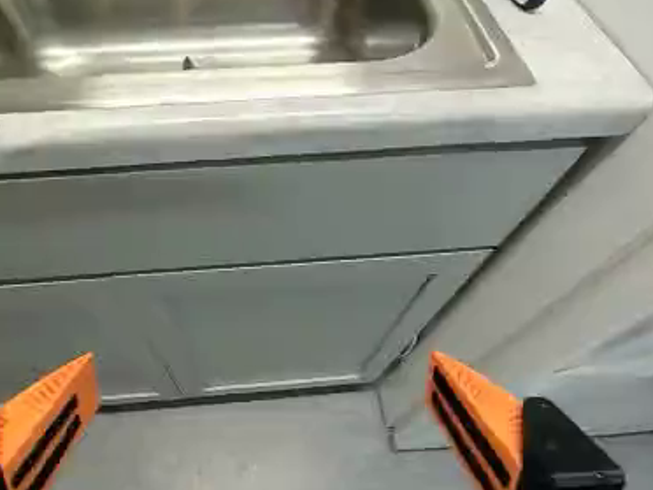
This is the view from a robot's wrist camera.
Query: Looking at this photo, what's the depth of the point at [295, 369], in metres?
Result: The point at [295, 369] has a depth from the camera of 0.869 m.
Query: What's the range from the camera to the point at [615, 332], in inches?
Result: The point at [615, 332] has a depth from the camera of 17.1 in.
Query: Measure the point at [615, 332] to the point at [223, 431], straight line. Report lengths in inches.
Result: Straight-line distance, the point at [615, 332] to the point at [223, 431]: 34.0 in.
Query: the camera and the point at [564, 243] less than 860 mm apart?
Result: yes
